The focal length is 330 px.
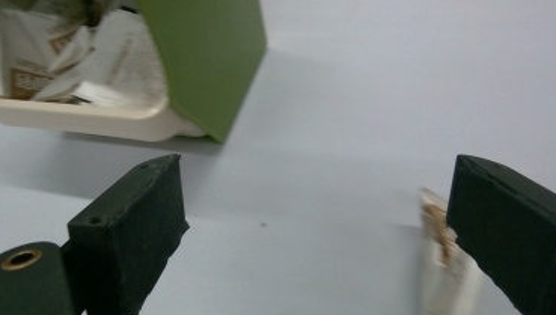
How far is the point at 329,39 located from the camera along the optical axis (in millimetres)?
287

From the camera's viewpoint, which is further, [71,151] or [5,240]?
[71,151]

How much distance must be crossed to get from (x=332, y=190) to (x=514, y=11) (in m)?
0.248

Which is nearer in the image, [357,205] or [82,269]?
[82,269]

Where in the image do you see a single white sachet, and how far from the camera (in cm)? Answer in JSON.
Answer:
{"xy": [446, 270], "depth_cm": 15.7}

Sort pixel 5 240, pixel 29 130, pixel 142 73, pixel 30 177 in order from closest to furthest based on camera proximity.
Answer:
1. pixel 142 73
2. pixel 5 240
3. pixel 30 177
4. pixel 29 130

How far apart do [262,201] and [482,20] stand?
25.2cm

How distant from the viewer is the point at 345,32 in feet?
0.957

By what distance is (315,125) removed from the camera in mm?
227

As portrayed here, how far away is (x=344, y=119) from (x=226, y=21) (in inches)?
3.96

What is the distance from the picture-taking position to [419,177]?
0.191 m

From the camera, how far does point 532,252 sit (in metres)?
0.065

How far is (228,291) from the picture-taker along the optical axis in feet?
0.545

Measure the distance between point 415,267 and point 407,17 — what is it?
233 millimetres

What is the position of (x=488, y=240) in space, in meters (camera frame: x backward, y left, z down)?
(-0.077, -0.051, 0.020)

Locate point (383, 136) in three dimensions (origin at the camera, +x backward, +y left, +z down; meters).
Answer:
(-0.213, -0.070, -0.014)

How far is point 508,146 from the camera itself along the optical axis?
0.195 m

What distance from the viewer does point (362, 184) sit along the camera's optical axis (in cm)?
19.3

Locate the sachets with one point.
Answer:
(61,67)
